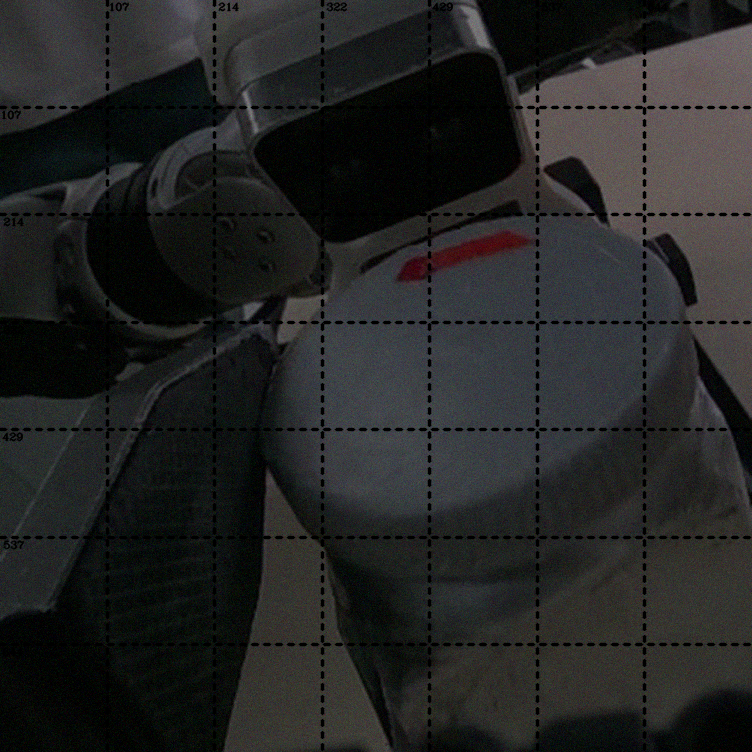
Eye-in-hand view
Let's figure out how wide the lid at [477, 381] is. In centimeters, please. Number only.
4.4
